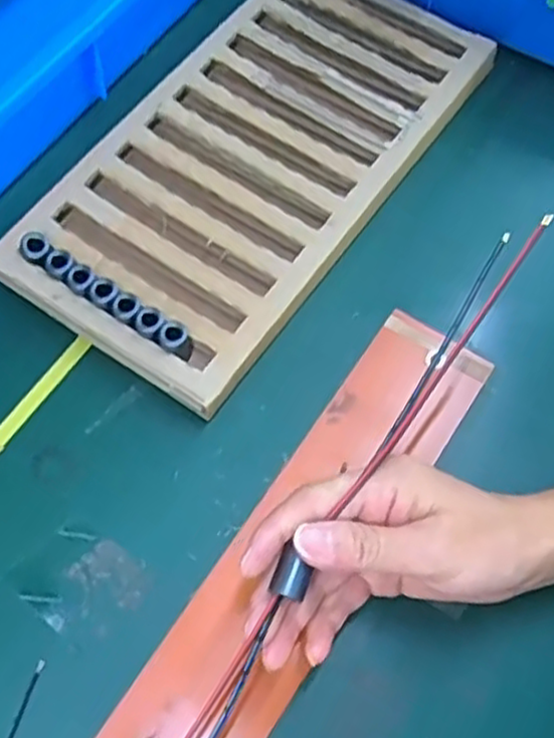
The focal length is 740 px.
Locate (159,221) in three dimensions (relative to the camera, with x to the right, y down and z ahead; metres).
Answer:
(-0.077, -0.097, 0.490)

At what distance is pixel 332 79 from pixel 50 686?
0.433 metres

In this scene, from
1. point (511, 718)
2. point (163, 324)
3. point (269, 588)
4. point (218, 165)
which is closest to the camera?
point (269, 588)

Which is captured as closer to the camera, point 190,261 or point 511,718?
point 511,718

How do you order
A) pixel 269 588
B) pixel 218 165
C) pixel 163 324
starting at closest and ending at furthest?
pixel 269 588 → pixel 163 324 → pixel 218 165

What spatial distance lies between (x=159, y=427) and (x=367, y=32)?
1.088ft

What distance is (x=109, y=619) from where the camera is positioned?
0.400 metres

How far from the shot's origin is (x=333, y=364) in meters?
0.466

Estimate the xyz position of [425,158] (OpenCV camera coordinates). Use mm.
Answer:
(104, -148, 527)

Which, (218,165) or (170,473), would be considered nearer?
(170,473)

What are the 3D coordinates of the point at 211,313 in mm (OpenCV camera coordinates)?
(-41, -35, 471)

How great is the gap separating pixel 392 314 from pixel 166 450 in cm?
16.5

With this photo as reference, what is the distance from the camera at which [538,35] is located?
53.4 centimetres

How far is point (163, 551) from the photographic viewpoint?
41.6 cm

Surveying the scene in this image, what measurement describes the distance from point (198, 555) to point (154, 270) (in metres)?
0.181

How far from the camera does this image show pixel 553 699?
38.7 centimetres

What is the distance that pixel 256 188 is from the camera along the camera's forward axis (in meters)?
0.501

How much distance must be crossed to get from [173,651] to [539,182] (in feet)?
1.334

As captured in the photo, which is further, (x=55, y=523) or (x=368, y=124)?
(x=368, y=124)

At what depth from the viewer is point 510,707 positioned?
1.265ft

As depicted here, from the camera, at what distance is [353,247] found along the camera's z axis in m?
0.486

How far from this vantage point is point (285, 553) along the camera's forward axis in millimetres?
340

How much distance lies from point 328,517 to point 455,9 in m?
0.408
